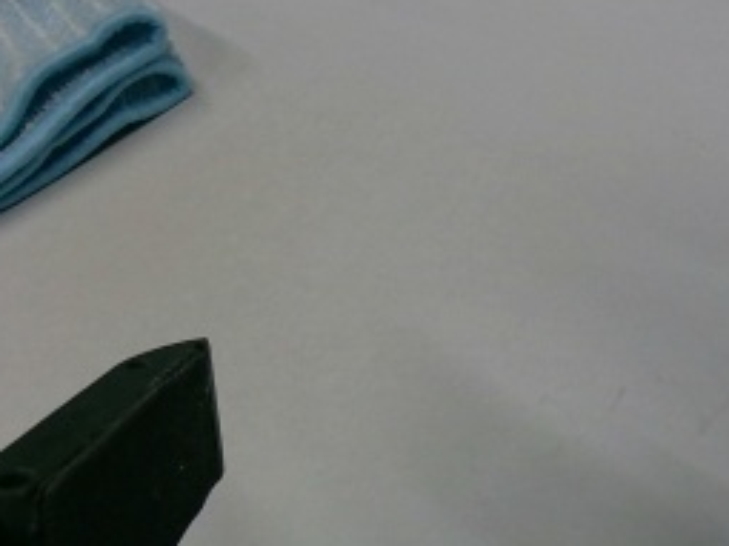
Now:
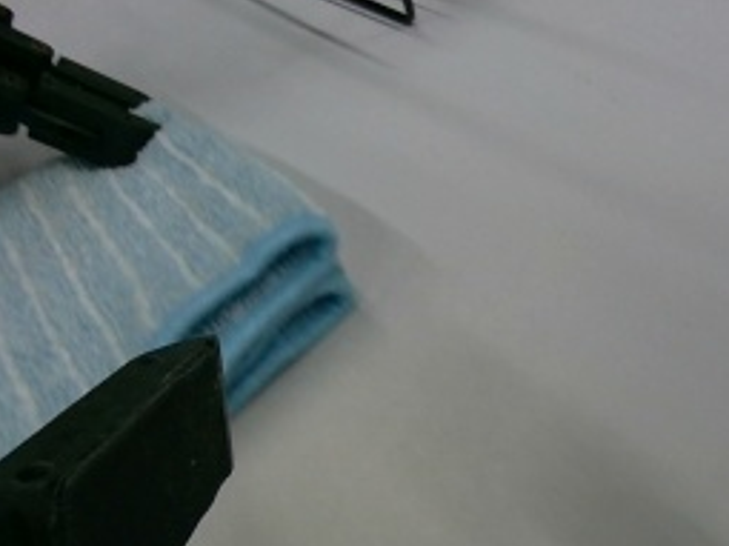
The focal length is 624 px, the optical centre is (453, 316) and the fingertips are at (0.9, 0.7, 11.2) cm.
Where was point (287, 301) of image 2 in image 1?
[125, 69]
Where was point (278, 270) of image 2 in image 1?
[118, 47]
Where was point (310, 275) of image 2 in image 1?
[144, 52]
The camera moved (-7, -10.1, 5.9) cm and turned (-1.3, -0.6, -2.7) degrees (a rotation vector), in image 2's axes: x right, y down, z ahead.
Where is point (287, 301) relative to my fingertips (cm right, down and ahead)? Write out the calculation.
Same point in image 1: (125, 69)
Lens distortion: small
Corrected for the turn = (125, 69) rotated by (1.3, 0.6, 2.7) degrees = (143, 39)
Parallax in y = 39 - 301 = -262 px
Pixels from centre = 39 - 316 = -277 px
Depth = (focal length · move down - pixels from centre · move ahead) / parallax = (624 · (-10.1) - (-277) · 5.9) / (-262) = (-6302.4 - (-1634.3)) / (-262) = -4668.1 / (-262) = 17.8 cm
Right of the camera = (x - centre x) · depth / focal length = (287 - 453) · 17.8 / 624 = -4.7 cm
Down from the camera = (y - centre y) · depth / focal length = (301 - 316) · 17.8 / 624 = -0.4 cm
Offset = (right, down, depth) - fingertips = (-4.7, -0.4, 17.8) - (0.9, 0.7, 11.2) = (-5.6, -1.1, 6.6) cm
Between the fingers? no
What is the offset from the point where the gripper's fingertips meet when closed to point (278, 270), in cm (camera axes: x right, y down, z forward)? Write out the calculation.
Same point in image 1: (118, 47)
Lens distortion: small
Corrected for the turn = (118, 47) rotated by (1.3, 0.6, 2.7) degrees = (136, 16)
Parallax in y = 16 - 270 = -254 px
Pixels from centre = 16 - 316 = -300 px
Depth = (focal length · move down - pixels from centre · move ahead) / parallax = (624 · (-10.1) - (-300) · 5.9) / (-254) = (-6302.4 - (-1770)) / (-254) = -4532.4 / (-254) = 17.8 cm
Right of the camera = (x - centre x) · depth / focal length = (278 - 453) · 17.8 / 624 = -5.0 cm
Down from the camera = (y - centre y) · depth / focal length = (270 - 316) · 17.8 / 624 = -1.3 cm
Offset = (right, down, depth) - fingertips = (-5.0, -1.3, 17.8) - (0.9, 0.7, 11.2) = (-5.9, -2.0, 6.6) cm
Between the fingers? no
